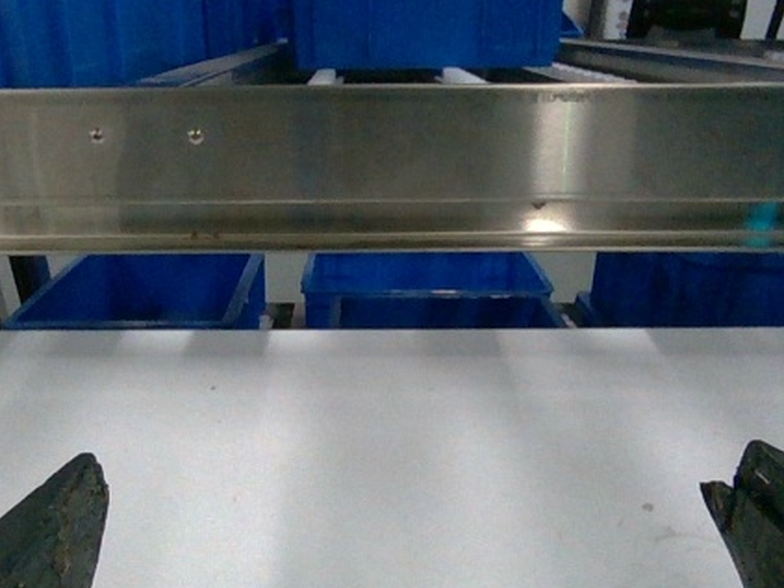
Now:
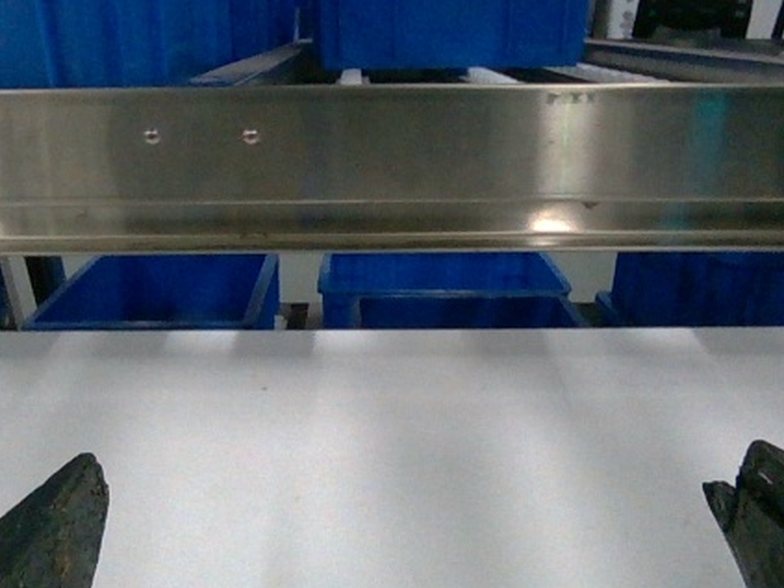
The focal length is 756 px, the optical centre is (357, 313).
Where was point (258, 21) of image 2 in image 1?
[233, 21]
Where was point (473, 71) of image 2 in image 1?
[447, 71]
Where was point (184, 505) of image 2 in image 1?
[122, 503]
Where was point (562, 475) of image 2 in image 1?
[501, 475]
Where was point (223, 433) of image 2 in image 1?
[169, 431]
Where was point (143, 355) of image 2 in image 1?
[97, 354]
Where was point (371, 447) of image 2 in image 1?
[314, 447]
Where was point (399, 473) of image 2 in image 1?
[339, 473]
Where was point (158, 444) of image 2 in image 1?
[103, 442]
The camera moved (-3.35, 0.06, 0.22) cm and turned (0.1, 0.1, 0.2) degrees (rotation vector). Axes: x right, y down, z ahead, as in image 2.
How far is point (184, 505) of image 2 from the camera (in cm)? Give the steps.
In image 1: (122, 503)
Lens distortion: small
Without the rotation = (122, 503) rotated by (-0.1, -0.1, -0.2) degrees = (121, 505)
Parallax in x = 121 - 184 = -63 px
Pixels from centre = 121 - 357 = -236 px
Depth = (focal length · move right - pixels from centre · move ahead) / parallax = (756 · (-3.35) - (-236) · 0.22) / (-63) = (-2532.6 - (-51.92)) / (-63) = -2480.68 / (-63) = 39.4 cm
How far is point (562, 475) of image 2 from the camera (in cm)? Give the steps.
In image 1: (501, 475)
Lens distortion: small
Without the rotation = (501, 475) rotated by (-0.1, -0.1, -0.2) degrees = (500, 476)
Parallax in x = 500 - 562 = -62 px
Pixels from centre = 500 - 357 = 143 px
Depth = (focal length · move right - pixels from centre · move ahead) / parallax = (756 · (-3.35) - 143 · 0.22) / (-62) = (-2532.6 - 31.46) / (-62) = -2564.06 / (-62) = 41.4 cm
